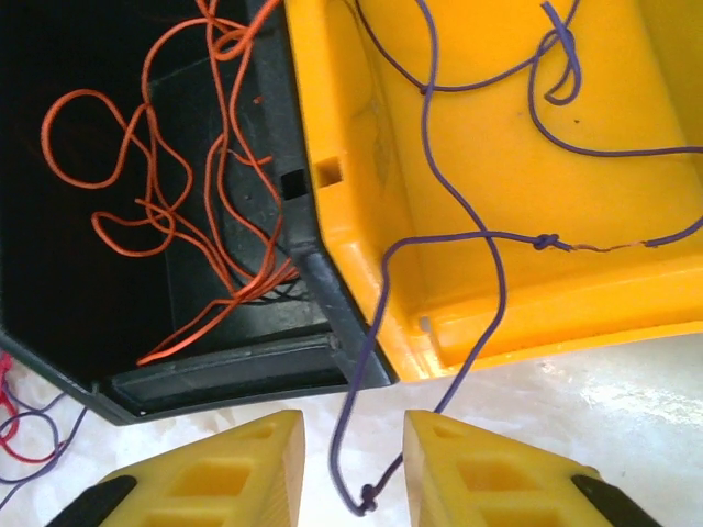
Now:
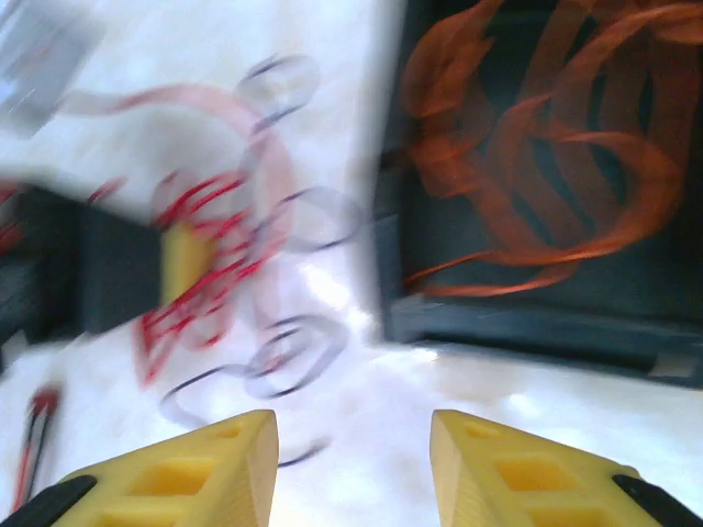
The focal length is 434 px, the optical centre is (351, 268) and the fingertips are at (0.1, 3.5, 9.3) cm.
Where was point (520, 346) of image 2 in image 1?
[219, 395]
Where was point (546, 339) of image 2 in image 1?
[243, 380]
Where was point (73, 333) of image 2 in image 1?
out of view
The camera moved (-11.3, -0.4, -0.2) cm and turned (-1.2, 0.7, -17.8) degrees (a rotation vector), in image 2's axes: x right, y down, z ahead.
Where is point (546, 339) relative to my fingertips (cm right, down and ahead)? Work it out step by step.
Match in image 1: (243, 380)
Lens distortion: small
Without the rotation = (243, 380) rotated by (1.2, -0.7, 17.8) degrees = (210, 332)
Parallax in x = 210 − 546 = -336 px
Pixels from centre = 210 − 351 = -141 px
Depth = (focal length × move right − pixels from centre × move ahead) / parallax = (434 × (-11.3) − (-141) × (-0.2)) / (-336) = (-4904.2 − 28.2) / (-336) = -4932.4 / (-336) = 14.7 cm
Right of the camera = (x − centre x) × depth / focal length = (546 − 351) × 14.7 / 434 = 6.6 cm
Down from the camera = (y − centre y) × depth / focal length = (339 − 268) × 14.7 / 434 = 2.4 cm
From the fingertips = (right, down, depth) − fingertips = (6.6, 2.4, 14.7) − (0.1, 3.5, 9.3) = (6.5, -1.1, 5.4) cm
Is that point where the fingertips would close? no
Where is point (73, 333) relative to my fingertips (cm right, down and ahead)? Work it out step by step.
Match in image 1: out of view, so can't triangulate
Estimated depth ≈ 17.1 cm
Right of the camera ≈ -11.1 cm
Down from the camera ≈ 2.6 cm
From the fingertips = (right, down, depth) − fingertips = (-11.1, 2.6, 17.1) − (0.1, 3.5, 9.3) = (-11.2, -0.9, 7.8) cm
Is that point where the fingertips would close? no
